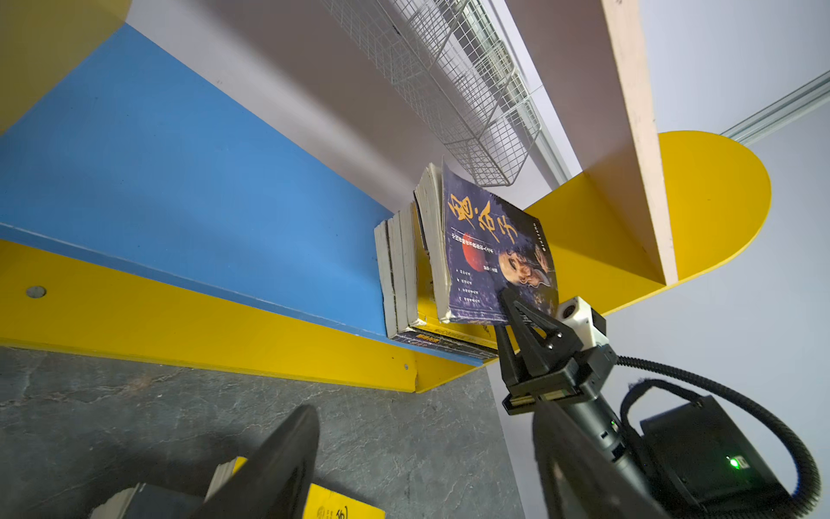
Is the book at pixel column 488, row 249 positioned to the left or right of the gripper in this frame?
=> right
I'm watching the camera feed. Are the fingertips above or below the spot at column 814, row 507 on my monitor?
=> above
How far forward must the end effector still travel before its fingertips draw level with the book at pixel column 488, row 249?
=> approximately 21.0cm
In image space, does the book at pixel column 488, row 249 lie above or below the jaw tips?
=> above
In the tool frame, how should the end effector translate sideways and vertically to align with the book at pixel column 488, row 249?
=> 7.5cm right / 4.2cm down
